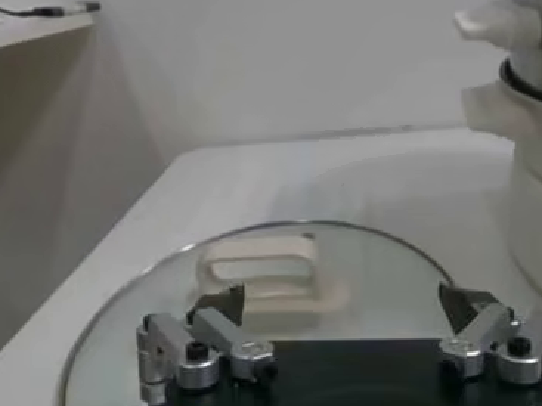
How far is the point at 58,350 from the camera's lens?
14.82 inches

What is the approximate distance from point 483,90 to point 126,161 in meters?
0.574

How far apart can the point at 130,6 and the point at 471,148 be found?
490 mm

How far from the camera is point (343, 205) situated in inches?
19.92

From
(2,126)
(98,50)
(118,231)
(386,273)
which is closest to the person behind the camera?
(386,273)

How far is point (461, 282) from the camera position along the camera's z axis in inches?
14.36

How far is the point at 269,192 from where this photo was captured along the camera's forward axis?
56.0 centimetres

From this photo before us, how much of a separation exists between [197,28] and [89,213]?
1.179ft

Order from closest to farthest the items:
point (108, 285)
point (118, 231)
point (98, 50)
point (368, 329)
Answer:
point (368, 329) → point (108, 285) → point (118, 231) → point (98, 50)

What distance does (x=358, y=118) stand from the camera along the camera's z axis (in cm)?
67.9

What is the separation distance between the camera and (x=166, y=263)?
45.6 cm

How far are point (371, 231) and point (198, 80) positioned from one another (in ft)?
1.235

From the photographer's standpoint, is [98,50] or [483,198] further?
[98,50]

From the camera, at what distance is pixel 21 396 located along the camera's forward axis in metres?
0.340

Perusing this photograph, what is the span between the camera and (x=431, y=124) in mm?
662

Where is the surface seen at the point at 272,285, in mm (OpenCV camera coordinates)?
(2, 57, 339)

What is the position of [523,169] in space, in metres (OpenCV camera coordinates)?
(0.177, -0.023, 0.323)

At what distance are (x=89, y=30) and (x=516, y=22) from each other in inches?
23.32

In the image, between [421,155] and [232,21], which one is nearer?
[421,155]

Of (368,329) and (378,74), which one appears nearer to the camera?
(368,329)

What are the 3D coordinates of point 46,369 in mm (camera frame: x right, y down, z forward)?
(-155, 116, 359)

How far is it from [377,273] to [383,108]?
345 mm

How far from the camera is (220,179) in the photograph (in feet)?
2.024
